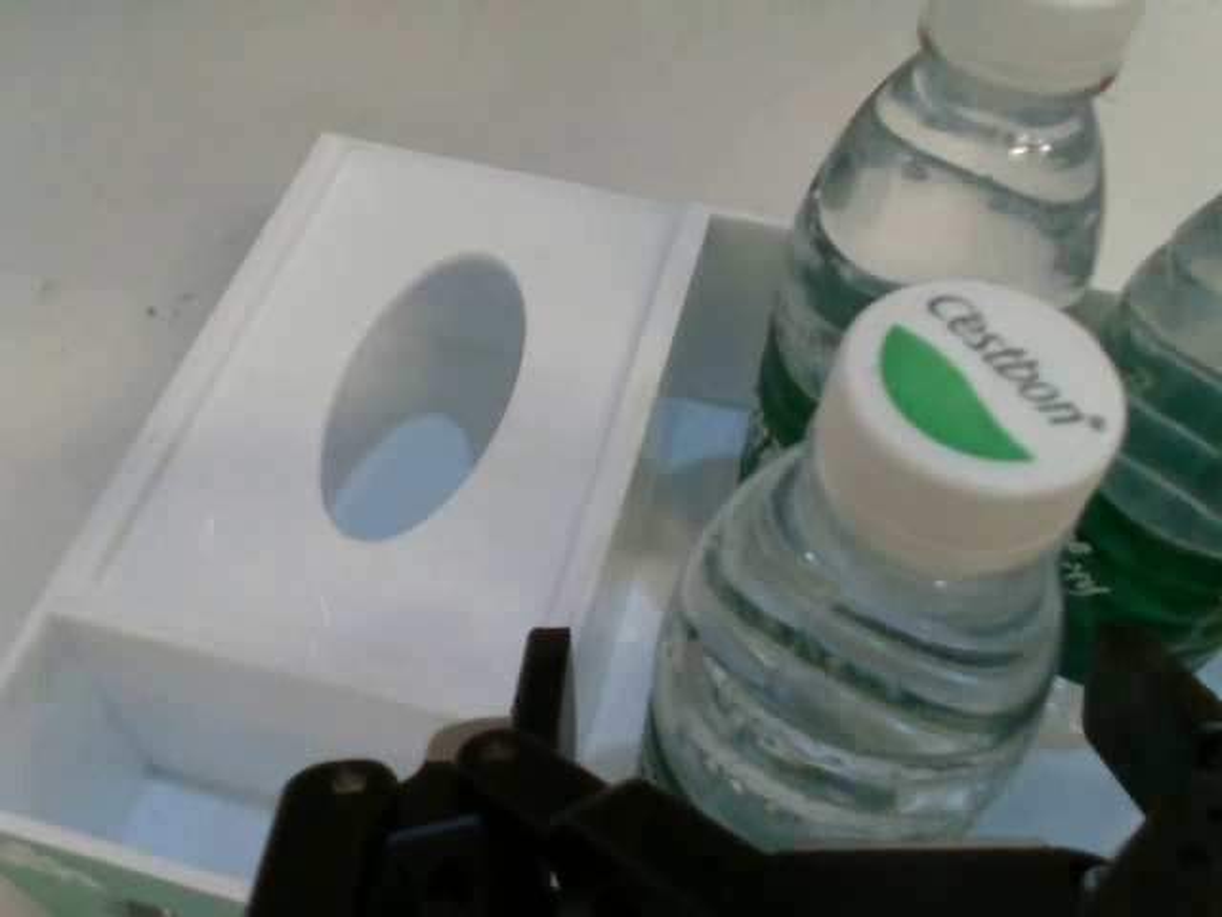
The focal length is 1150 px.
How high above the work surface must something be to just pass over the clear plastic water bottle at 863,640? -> 19.0 cm
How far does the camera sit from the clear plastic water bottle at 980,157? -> 20.2 cm
